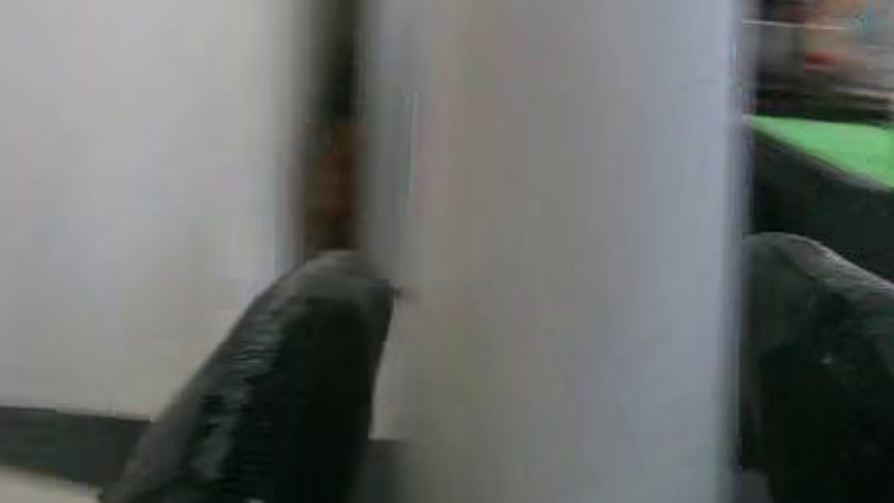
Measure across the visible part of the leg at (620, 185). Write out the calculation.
True size ≈ 3.0 cm
Opposite edges: (422, 182), (740, 188)
Size in the image = √((740 − 422)² + (188 − 182)²) = 318 px
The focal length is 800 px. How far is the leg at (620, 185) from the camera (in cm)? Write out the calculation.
Depth = focal length × true size / size in the image = 800 × 3.0 / 318 = 7.5 cm
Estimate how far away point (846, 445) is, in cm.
6.8
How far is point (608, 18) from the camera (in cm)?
7.4
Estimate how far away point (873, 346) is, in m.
0.070
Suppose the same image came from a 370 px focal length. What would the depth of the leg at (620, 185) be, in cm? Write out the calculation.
Depth = focal length × true size / size in the image = 370 × 3.0 / 318 = 3.5 cm
